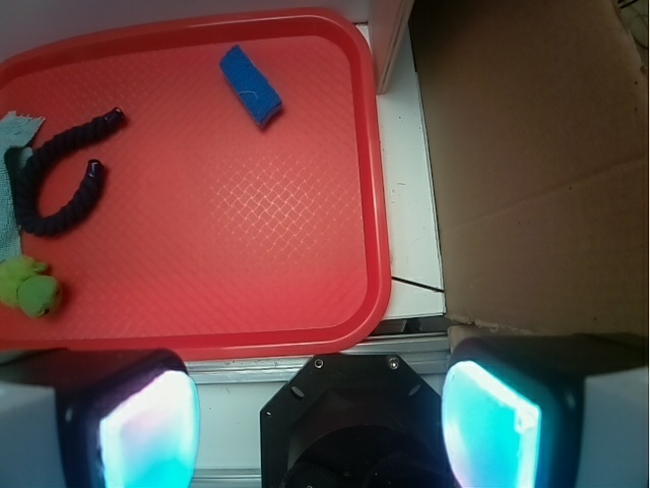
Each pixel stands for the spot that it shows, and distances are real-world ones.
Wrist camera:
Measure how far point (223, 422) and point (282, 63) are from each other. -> 33.1 centimeters
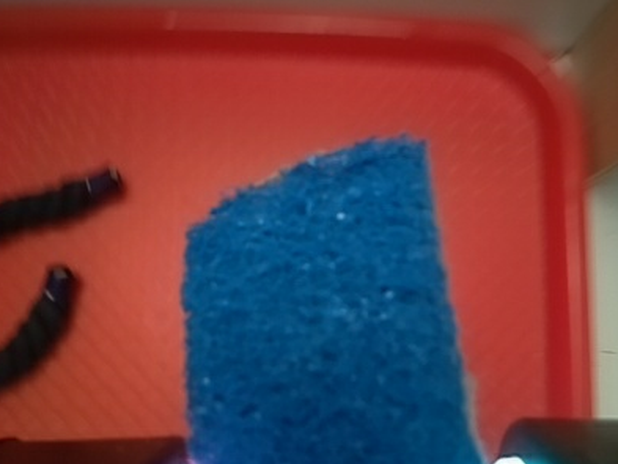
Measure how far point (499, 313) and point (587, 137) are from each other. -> 10.4 centimeters
